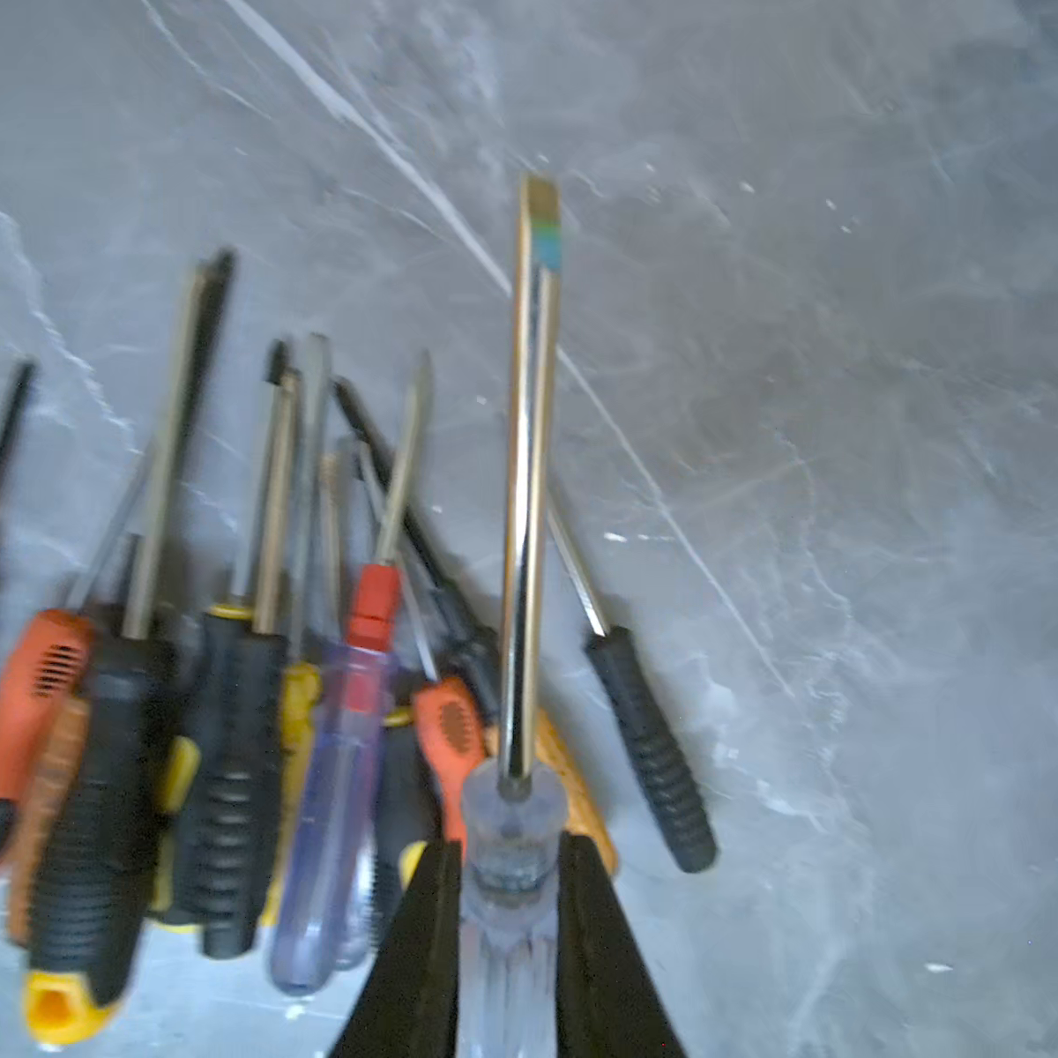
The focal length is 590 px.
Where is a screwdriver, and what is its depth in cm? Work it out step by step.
Location: (339, 799)
Edges: (327, 668), (390, 680)
Span in pixels = sqrt((390 - 327)^2 + (680 - 668)^2) = 64 px
Physical span ≈ 1.9 cm
Distance from the camera = focal length * physical span / span in pixels = 590 * 1.9 / 64 = 17.5 cm
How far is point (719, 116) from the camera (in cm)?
19.3
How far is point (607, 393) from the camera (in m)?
0.19
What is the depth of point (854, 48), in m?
0.20
